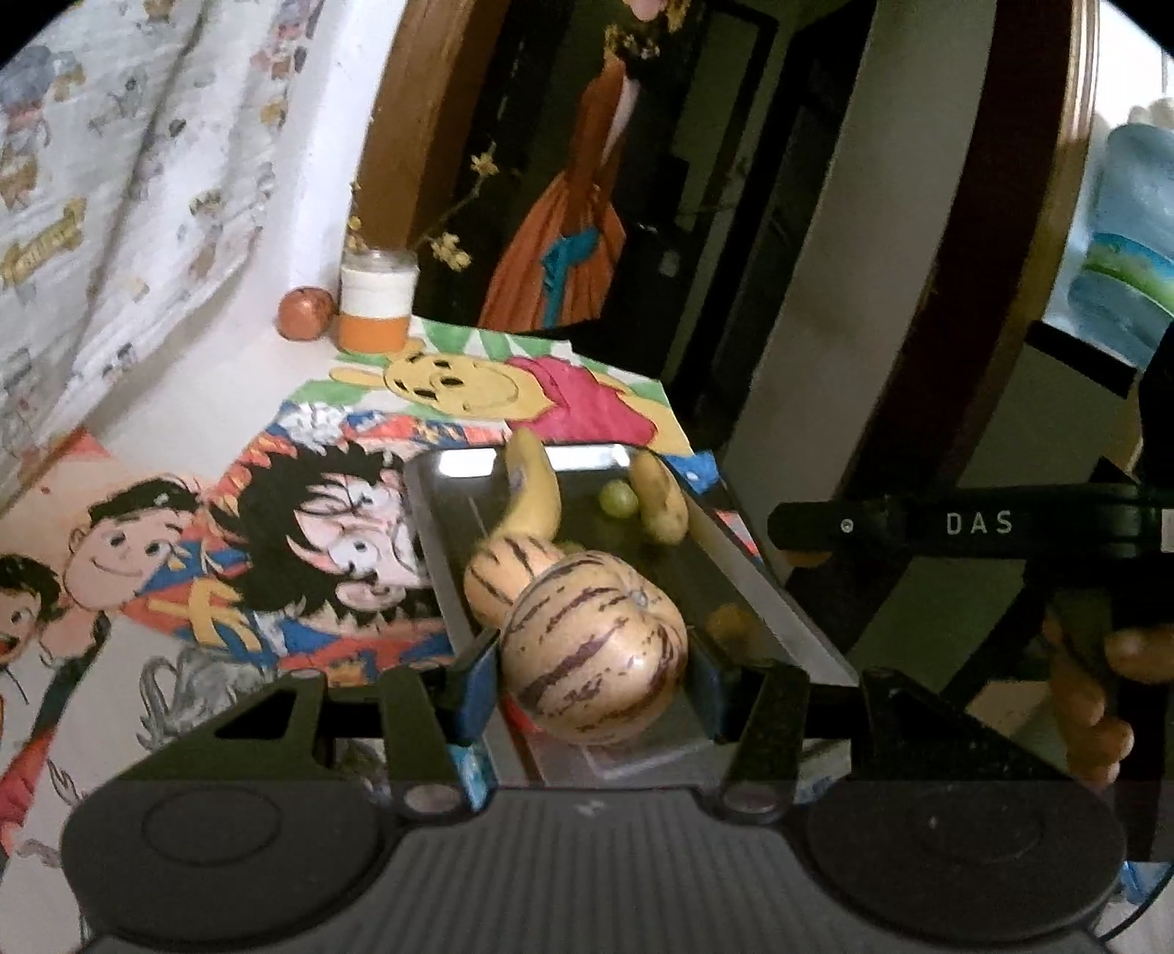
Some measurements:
(1) If the Pooh drawing is ranked as more distant from the camera than the green grape at 617,498, is that ranking wrong or correct?
Solution: correct
(2) If the photo is revealed on screen with a downward wipe, which of the striped pepino melon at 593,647 or the Pooh drawing shows up first?
Solution: the Pooh drawing
